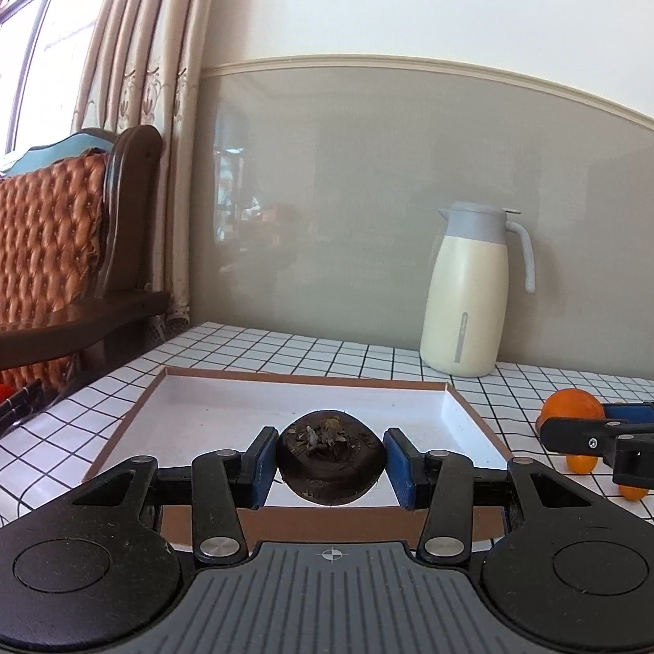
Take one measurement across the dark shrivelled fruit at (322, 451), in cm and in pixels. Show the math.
Physical span ≈ 3.6 cm
Opposite edges: (293, 422), (364, 493)
Apparent span = √((364 − 293)² + (493 − 422)²) = 100 px
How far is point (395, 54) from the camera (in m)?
0.587
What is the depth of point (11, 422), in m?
0.468
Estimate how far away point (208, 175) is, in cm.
70.9
